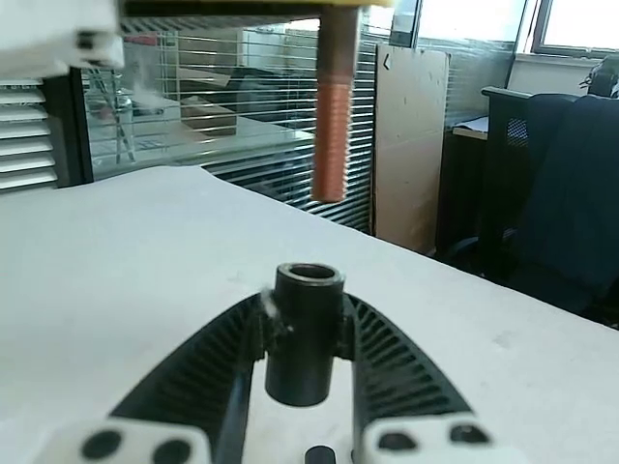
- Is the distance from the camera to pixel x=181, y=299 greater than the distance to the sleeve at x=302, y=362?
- Yes
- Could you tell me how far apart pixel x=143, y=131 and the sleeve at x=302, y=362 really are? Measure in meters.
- 0.918 meters
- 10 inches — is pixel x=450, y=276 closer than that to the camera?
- No
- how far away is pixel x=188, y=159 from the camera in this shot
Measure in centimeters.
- 104.0 centimeters
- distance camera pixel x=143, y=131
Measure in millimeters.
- 928 millimeters
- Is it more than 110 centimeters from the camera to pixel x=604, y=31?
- Yes
